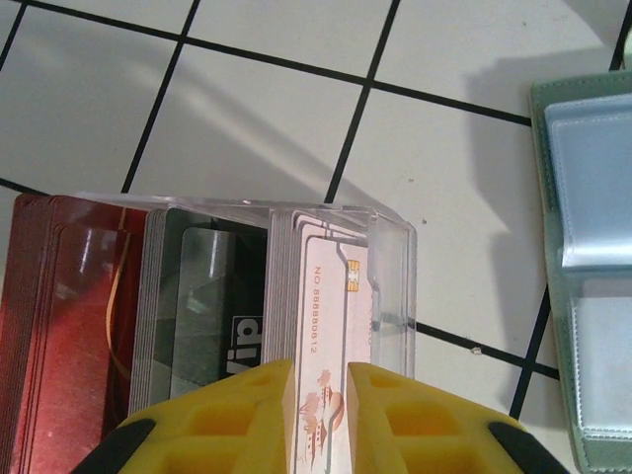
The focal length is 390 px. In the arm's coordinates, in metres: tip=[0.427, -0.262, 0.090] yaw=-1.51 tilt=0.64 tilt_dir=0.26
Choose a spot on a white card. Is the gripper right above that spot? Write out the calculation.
White card: pixel (331, 296)
Going straight down, the gripper lands at: (334, 362)
Offset right in the picture ≈ -0.001 m
Offset up in the picture ≈ 0.021 m
Picture right, in the arm's axes = (cos(yaw), sin(yaw)) = (cos(-1.51), sin(-1.51)) = (0.061, -0.998)
Picture up, in the arm's axes = (-sin(yaw), cos(yaw)) = (0.998, 0.061)
Move = offset right × picture right + offset up × picture up = -0.001 × (0.061, -0.998) + 0.021 × (0.998, 0.061) = (0.021, 0.002) m
Goal = tip + move = (0.427, -0.262) + (0.021, 0.002) = (0.448, -0.260) m
Length of the move = √(0.021² + 0.002²) = 0.021 m
Lined up (within 0.02 m)? 0.021 ≥ 0.02, so no
